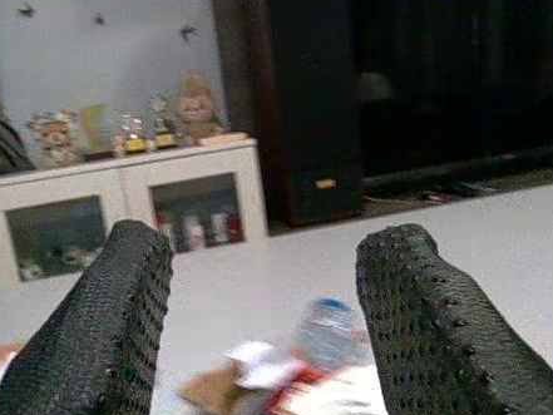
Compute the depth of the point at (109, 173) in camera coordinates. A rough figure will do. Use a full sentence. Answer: The camera is separated from the point at (109, 173) by 4 feet.
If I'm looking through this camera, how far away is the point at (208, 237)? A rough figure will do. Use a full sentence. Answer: The distance between the camera and the point at (208, 237) comes out to 4 feet.
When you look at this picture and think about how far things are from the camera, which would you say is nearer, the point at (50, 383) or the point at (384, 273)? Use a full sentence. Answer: Of the point at (50, 383) and the point at (384, 273), the camera is closer to the point at (50, 383).
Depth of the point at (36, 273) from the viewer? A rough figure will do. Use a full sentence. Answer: The point at (36, 273) has a depth from the camera of 4 feet.
